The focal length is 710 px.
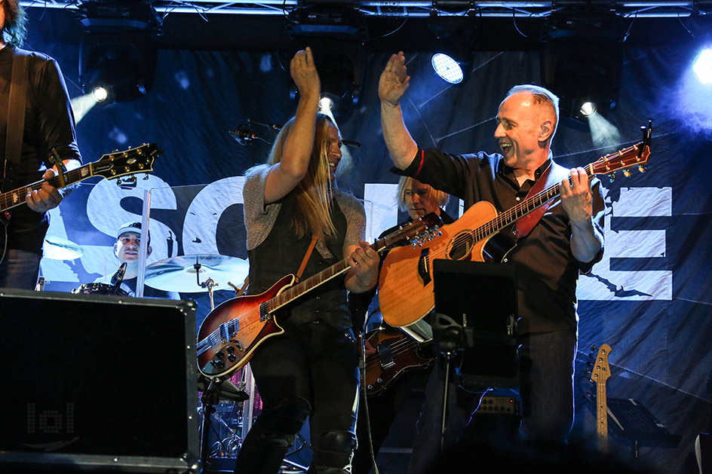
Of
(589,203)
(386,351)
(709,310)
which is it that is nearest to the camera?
(589,203)

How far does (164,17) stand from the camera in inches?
273

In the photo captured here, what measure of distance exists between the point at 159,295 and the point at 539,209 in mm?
4319

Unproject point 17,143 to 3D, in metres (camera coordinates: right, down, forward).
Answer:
(-1.75, -0.48, 3.70)

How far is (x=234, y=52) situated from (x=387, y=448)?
160 inches

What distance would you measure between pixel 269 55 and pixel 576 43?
9.62 ft

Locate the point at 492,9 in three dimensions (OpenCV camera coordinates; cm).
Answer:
(127, -212, 664)

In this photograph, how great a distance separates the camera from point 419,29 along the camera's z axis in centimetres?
705

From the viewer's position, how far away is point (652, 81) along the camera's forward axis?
266 inches

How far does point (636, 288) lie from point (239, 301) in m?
4.13

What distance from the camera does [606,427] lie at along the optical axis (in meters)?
5.54

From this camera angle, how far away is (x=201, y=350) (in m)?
4.03

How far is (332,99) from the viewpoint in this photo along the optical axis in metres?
6.71

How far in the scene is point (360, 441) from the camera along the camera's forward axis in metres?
4.83

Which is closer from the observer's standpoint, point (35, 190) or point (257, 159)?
point (35, 190)

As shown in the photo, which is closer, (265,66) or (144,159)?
(144,159)

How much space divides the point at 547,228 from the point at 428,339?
1038 mm

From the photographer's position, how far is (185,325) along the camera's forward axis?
2.36 m

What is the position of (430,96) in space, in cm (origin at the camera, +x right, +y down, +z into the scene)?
(73, -137, 698)

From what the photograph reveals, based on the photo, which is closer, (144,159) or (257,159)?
(144,159)

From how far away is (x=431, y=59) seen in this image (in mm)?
7031

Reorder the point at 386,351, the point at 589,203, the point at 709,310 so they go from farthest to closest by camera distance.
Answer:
1. the point at 709,310
2. the point at 386,351
3. the point at 589,203

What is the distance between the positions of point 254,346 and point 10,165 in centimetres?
157
